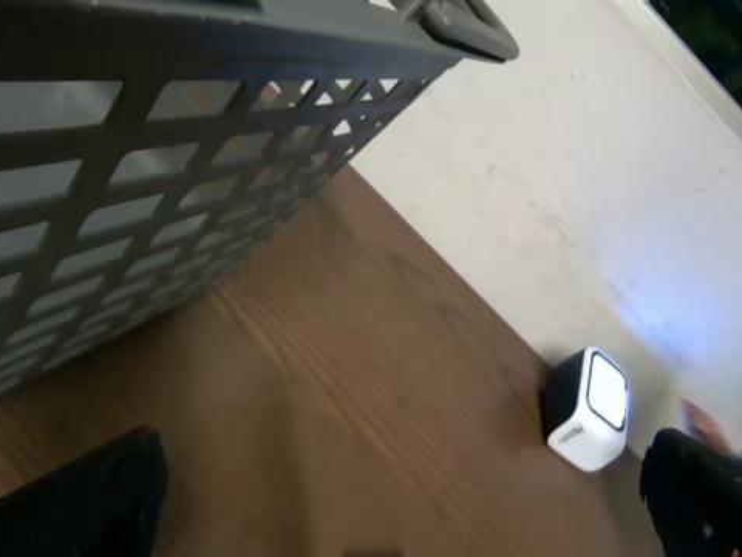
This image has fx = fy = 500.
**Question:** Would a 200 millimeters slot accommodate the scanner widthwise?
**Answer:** yes

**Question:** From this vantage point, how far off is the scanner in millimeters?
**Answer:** 557 millimeters

